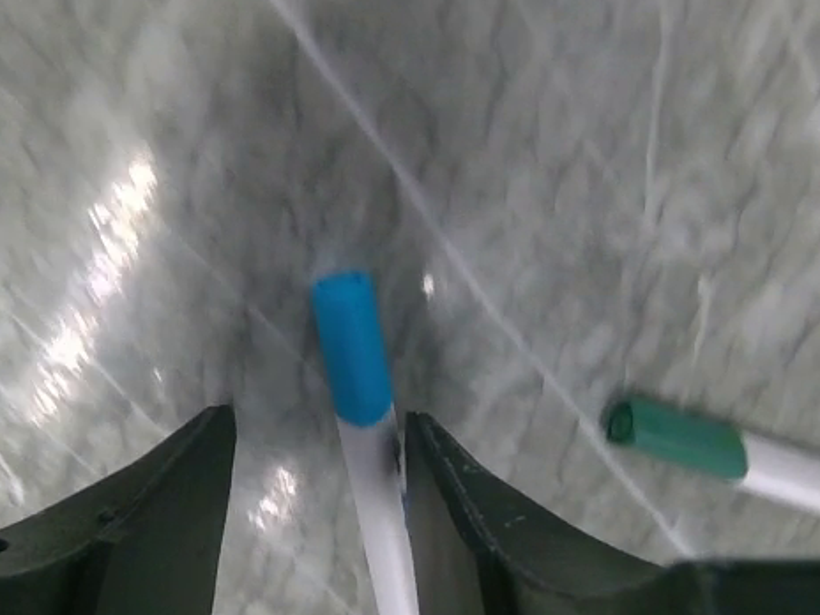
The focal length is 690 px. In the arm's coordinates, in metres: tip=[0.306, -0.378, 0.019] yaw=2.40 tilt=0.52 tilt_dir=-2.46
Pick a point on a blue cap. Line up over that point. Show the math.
Blue cap: at (352, 347)
Going straight down, the gripper lands at: (317, 412)
Error right in the image ~ 0.007 m
Error up in the image ~ 0.020 m
Image right, in the arm's axes = (cos(yaw), sin(yaw)) = (cos(2.40), sin(2.40)) = (-0.737, 0.675)
Image up, in the arm's axes = (-sin(yaw), cos(yaw)) = (-0.675, -0.737)
Move = error right * image right + error up * image up = 0.007 * (-0.737, 0.675) + 0.020 * (-0.675, -0.737) = (-0.019, -0.010) m
New position = tip + move = (0.306, -0.378) + (-0.019, -0.010) = (0.287, -0.388) m
Length of the move = sqrt((-0.019)**2 + (-0.010)**2) = 0.021 m
Lined up already (within 0.02 m)? 0.021 >= 0.02, so no
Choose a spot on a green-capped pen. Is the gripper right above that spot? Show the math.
Green-capped pen: at (675, 437)
Going straight down, the gripper lands at: (317, 412)
Error right in the image ~ 0.079 m
Error up in the image ~ -0.005 m
Image right, in the arm's axes = (cos(yaw), sin(yaw)) = (cos(2.40), sin(2.40)) = (-0.737, 0.675)
Image up, in the arm's axes = (-sin(yaw), cos(yaw)) = (-0.675, -0.737)
Move = error right * image right + error up * image up = 0.079 * (-0.737, 0.675) + (-0.005) * (-0.675, -0.737) = (-0.055, 0.057) m
New position = tip + move = (0.306, -0.378) + (-0.055, 0.057) = (0.251, -0.321) m
Length of the move = sqrt((-0.055)**2 + 0.057**2) = 0.079 m
Lined up (within 0.02 m)? 0.079 >= 0.02, so no
